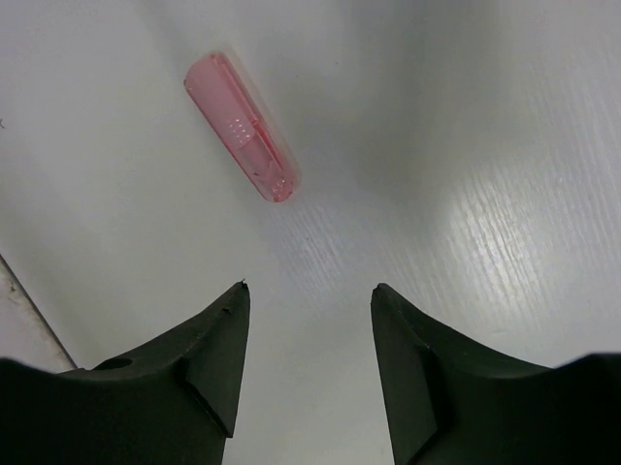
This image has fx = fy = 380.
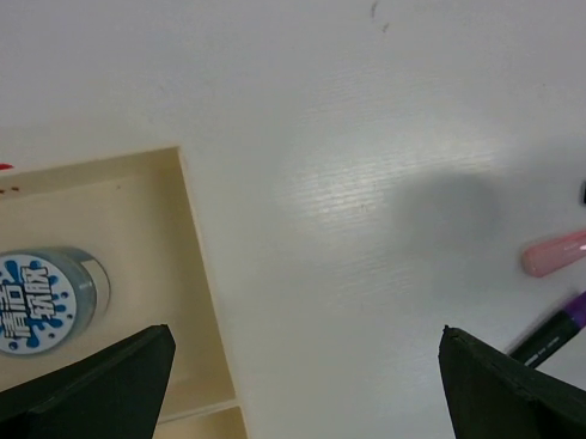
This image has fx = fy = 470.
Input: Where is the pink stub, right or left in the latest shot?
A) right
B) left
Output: A
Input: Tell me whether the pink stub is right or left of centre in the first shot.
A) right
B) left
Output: B
